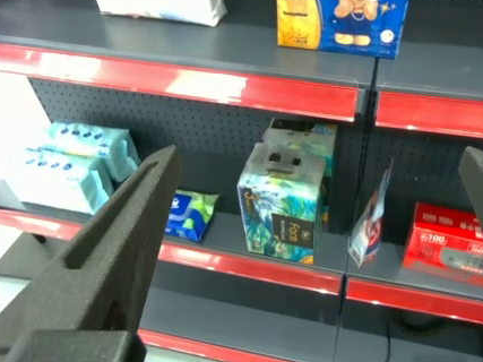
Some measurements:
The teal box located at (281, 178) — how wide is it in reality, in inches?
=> 5.4
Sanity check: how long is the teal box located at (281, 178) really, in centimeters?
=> 21.2
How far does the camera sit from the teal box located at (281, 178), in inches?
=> 24.2
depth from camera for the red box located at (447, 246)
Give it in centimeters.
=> 64.7
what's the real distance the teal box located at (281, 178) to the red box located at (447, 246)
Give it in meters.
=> 0.312
